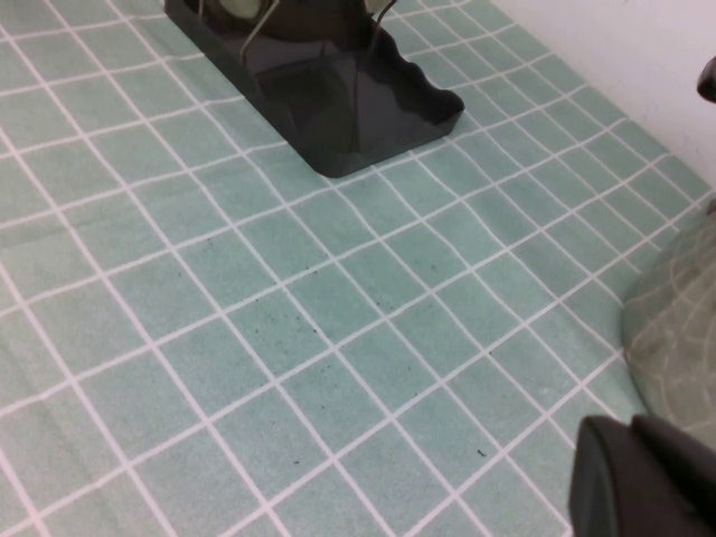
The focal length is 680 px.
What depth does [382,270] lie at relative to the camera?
42.1 centimetres

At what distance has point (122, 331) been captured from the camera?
1.115 ft

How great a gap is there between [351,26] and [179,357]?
0.365m

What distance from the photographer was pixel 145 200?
1.301ft

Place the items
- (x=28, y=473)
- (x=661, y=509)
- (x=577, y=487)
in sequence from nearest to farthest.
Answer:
1. (x=661, y=509)
2. (x=577, y=487)
3. (x=28, y=473)

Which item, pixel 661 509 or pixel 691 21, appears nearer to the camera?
pixel 661 509

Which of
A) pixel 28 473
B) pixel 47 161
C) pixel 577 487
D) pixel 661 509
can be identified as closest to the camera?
pixel 661 509

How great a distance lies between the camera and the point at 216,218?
405 millimetres

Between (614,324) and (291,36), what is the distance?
341 millimetres

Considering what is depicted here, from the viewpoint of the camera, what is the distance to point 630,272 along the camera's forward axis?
497 millimetres

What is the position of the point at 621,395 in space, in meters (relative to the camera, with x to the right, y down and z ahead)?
(0.162, 0.069, 0.417)

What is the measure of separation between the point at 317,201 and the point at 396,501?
200 mm

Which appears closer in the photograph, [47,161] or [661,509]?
[661,509]

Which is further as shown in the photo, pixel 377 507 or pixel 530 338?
pixel 530 338

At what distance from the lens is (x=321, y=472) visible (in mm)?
326

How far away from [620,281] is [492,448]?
190 mm

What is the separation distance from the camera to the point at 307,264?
404mm

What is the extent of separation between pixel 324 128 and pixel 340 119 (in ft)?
0.064

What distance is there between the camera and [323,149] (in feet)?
1.462

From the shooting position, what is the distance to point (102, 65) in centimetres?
45.8

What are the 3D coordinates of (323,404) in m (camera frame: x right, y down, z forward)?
(-0.016, 0.062, 0.349)

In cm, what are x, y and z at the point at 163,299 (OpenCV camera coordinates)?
(-10.1, 0.8, 35.9)

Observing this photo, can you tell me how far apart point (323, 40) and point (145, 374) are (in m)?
0.358
